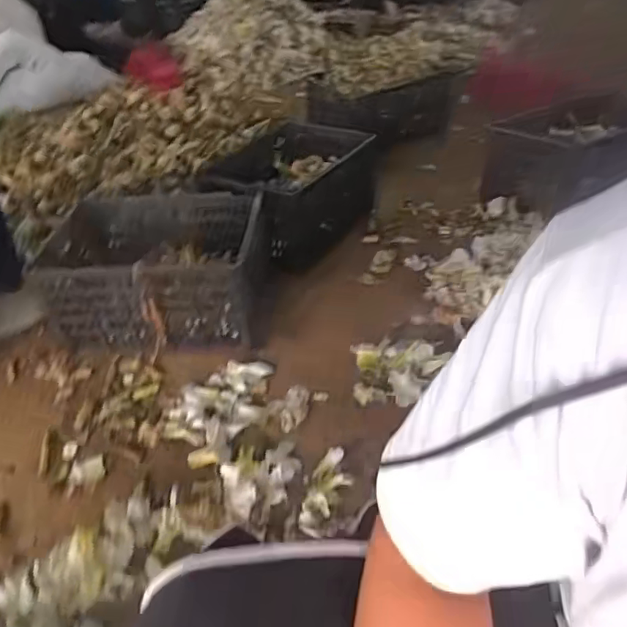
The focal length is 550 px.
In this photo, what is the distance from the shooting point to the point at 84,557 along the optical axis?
0.809 metres

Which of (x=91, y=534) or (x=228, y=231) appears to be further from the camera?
(x=228, y=231)

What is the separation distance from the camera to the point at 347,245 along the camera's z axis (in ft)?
4.890

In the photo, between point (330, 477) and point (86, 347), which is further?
point (86, 347)

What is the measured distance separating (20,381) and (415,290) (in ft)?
3.095

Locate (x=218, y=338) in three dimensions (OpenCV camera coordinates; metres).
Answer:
(-0.198, 0.053, 1.152)

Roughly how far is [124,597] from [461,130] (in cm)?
190.7

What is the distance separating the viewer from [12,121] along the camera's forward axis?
2316 millimetres

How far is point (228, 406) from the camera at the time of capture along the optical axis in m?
1.068

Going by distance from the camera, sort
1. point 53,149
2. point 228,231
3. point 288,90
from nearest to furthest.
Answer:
point 228,231 → point 53,149 → point 288,90

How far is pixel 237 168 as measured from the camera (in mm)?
1639

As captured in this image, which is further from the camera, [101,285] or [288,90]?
[288,90]

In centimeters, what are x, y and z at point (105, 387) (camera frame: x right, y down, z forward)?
(-43.2, 15.4, 114.4)

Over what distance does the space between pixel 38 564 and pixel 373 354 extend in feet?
2.224

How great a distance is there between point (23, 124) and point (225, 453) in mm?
2015

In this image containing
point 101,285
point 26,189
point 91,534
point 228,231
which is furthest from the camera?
point 26,189

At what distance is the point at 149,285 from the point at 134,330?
0.156 m

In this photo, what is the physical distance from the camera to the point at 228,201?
1.222 m

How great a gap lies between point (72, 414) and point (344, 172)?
1148mm

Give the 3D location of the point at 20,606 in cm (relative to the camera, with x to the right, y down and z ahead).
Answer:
(-42.1, 42.1, 79.2)

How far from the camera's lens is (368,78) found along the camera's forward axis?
1880mm

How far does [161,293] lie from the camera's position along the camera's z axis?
1.080m

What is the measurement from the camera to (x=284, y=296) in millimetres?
1314
